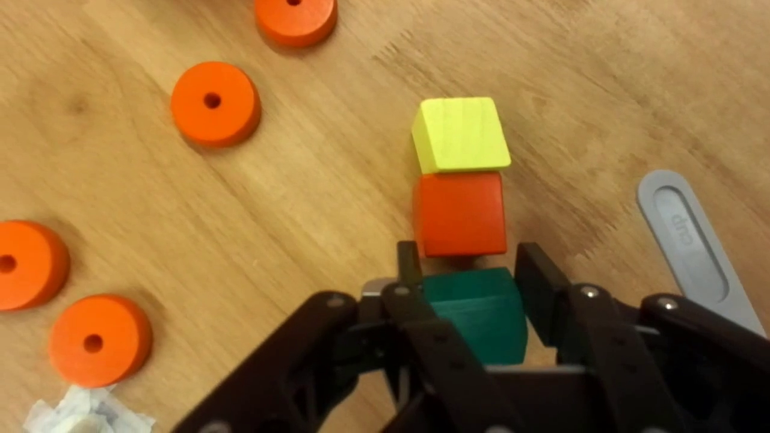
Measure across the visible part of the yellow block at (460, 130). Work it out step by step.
Real size ≈ 2.9 cm
Edges: (459, 97), (462, 171)
Size in pixels = √((462 − 459)² + (171 − 97)²) = 74 px
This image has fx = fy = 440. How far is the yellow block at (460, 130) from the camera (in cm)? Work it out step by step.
Distance = focal length × real size ÷ size in pixels = 440 × 2.9 ÷ 74 = 17.2 cm
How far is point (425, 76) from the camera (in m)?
0.21
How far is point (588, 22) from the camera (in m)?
0.21
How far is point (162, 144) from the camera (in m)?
0.20
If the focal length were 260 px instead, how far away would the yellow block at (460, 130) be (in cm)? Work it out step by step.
Distance = focal length × real size ÷ size in pixels = 260 × 2.9 ÷ 74 = 10.2 cm
